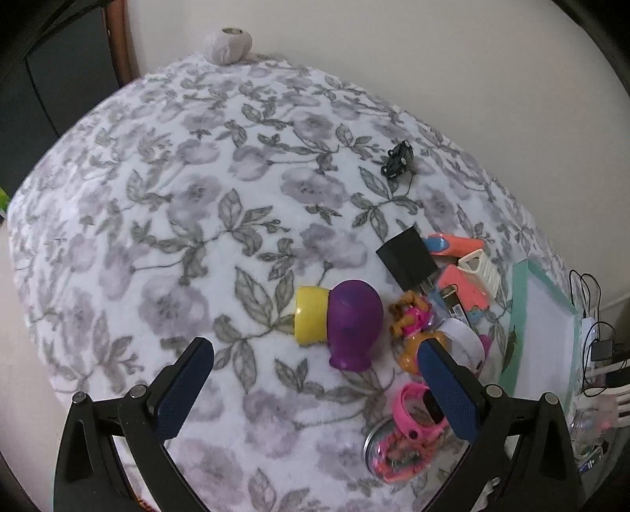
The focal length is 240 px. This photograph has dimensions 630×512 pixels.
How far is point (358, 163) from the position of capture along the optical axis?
28.2 centimetres

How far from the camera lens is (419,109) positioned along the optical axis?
35.9 cm

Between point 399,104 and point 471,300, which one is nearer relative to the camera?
point 471,300

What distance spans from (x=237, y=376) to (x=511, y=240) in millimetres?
413

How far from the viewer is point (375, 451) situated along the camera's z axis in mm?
151

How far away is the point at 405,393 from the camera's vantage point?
17.6cm

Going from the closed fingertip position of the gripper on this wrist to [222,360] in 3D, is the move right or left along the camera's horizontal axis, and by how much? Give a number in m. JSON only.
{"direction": "left", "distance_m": 0.075}

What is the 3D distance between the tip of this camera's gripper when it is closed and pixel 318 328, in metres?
0.035

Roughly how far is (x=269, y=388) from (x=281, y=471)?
0.079m

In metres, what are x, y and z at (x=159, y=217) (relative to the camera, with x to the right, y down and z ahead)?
(-0.164, -0.056, 0.216)

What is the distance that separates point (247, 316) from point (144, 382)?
11.8cm

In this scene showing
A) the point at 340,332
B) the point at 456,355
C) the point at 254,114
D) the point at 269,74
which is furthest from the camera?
the point at 269,74

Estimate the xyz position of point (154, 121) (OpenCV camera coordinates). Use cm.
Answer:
(-25.7, -23.9, 27.0)

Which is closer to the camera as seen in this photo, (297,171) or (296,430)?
(296,430)

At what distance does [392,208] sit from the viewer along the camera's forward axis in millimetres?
263

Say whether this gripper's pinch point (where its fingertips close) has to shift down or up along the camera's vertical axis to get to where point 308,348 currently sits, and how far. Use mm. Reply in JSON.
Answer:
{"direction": "down", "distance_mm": 31}

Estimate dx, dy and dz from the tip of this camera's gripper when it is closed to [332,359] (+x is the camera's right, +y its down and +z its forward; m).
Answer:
(0.014, 0.033, 0.046)

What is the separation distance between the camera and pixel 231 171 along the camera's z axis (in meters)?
0.249

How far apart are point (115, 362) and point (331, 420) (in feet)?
0.675

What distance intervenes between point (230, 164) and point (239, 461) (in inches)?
12.03

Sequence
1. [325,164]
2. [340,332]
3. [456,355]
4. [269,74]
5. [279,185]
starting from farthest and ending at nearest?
[269,74] > [325,164] > [279,185] > [456,355] > [340,332]

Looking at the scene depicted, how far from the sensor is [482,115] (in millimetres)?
292

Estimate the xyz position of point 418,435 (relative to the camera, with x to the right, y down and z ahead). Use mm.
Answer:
(79, 124, 139)

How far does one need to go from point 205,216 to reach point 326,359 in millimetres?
180

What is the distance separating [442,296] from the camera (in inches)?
8.02

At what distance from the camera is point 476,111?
293mm

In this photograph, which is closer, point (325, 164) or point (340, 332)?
point (340, 332)
